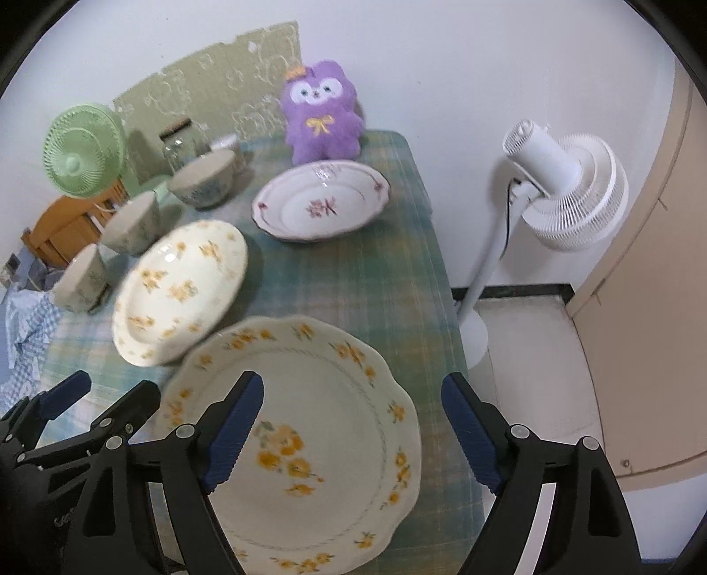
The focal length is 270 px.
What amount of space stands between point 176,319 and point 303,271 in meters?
0.158

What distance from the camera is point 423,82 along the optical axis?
402 millimetres

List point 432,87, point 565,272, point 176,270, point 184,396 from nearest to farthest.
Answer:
1. point 184,396
2. point 176,270
3. point 432,87
4. point 565,272

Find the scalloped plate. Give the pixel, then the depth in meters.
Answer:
(301, 434), 0.191 meters

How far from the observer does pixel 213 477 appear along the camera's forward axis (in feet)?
0.197

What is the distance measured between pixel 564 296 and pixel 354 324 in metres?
1.242

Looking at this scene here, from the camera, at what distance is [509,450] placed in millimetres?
65

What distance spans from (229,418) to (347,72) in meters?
0.579

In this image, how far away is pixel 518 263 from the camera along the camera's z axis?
0.877 meters

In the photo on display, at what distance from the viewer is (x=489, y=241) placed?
0.774m

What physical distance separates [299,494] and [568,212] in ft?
1.872

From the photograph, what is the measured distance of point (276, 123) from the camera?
0.480 meters

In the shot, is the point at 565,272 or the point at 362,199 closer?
the point at 362,199

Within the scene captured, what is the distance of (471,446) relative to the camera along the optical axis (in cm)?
7.9

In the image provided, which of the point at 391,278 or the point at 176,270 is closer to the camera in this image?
the point at 391,278

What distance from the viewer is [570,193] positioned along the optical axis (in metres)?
0.359

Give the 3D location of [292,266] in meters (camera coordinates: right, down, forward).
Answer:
(-0.065, -0.041, 0.295)

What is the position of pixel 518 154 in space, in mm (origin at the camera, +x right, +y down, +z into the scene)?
(296, -263, 363)
